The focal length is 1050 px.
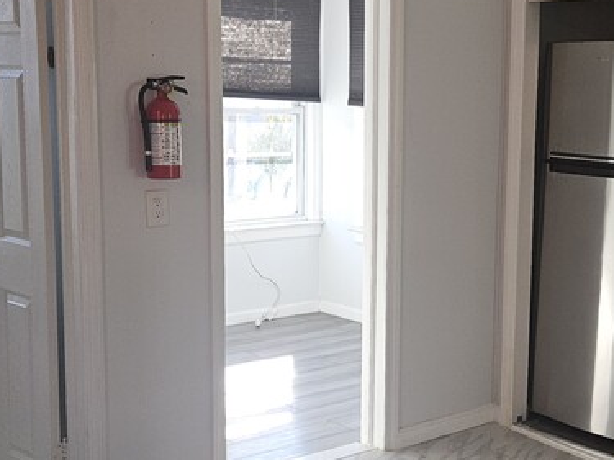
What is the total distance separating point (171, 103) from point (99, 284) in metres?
0.66

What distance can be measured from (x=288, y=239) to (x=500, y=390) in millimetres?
2583

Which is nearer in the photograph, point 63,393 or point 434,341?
point 63,393

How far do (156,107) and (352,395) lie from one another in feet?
7.71

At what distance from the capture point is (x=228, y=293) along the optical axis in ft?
22.9

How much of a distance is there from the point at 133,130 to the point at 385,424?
1748mm

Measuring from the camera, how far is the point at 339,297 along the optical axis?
285 inches

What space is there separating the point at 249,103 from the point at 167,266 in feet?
11.0

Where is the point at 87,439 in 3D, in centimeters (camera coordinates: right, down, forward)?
(-75, 73, 374)

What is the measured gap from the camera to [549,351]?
15.5 ft

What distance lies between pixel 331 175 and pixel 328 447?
2.83 metres

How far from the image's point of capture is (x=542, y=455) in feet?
14.8

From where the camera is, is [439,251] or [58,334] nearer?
[58,334]

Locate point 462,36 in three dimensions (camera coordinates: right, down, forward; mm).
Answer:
(679, -843, 4529)

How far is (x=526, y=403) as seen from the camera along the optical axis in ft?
16.1

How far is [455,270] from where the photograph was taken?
4680mm

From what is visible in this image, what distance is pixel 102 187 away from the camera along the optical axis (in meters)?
3.67

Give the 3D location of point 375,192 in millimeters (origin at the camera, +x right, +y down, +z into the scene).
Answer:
(298, -161, 4495)

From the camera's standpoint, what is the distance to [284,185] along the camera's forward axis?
7.26 m

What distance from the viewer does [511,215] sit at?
4724 millimetres

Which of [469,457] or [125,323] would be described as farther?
[469,457]
